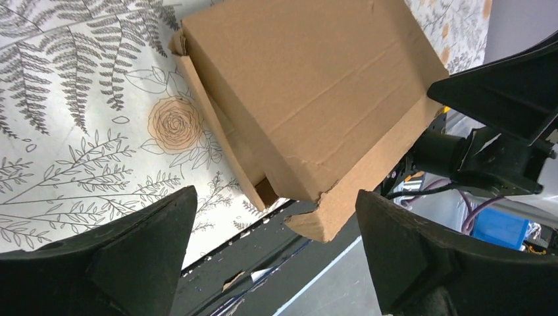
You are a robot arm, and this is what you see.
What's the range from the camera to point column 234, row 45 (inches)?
7 in.
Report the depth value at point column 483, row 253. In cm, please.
7 cm.
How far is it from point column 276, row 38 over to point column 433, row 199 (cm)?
52 cm.
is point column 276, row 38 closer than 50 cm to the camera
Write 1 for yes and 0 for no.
1
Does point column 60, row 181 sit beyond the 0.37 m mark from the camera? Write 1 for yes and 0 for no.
0
